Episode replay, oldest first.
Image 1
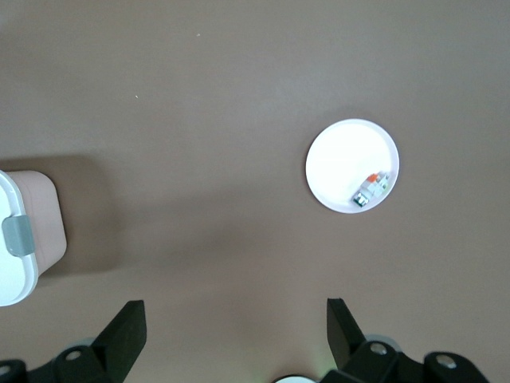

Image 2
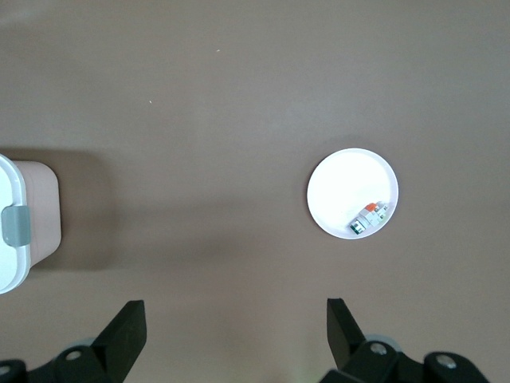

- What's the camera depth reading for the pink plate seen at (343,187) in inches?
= 24.9
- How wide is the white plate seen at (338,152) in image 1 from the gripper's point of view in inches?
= 7.3
